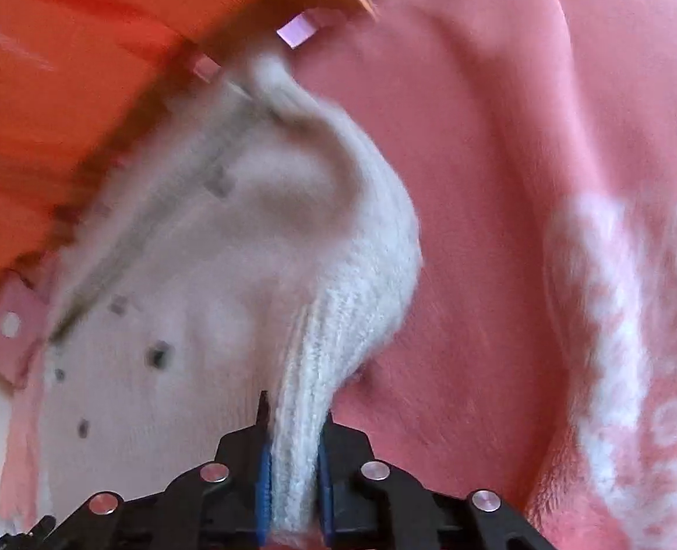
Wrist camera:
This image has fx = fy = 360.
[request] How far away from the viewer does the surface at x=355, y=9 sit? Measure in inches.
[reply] 11.4 inches.
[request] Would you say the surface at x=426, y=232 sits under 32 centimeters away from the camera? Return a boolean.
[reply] True
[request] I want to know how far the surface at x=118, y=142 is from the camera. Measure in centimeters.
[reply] 41.6 centimeters.
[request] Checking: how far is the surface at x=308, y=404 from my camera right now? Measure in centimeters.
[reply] 9.0 centimeters.
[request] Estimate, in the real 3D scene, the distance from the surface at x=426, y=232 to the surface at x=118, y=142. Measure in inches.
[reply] 18.4 inches.
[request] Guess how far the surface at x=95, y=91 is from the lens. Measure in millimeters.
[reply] 336 millimeters.
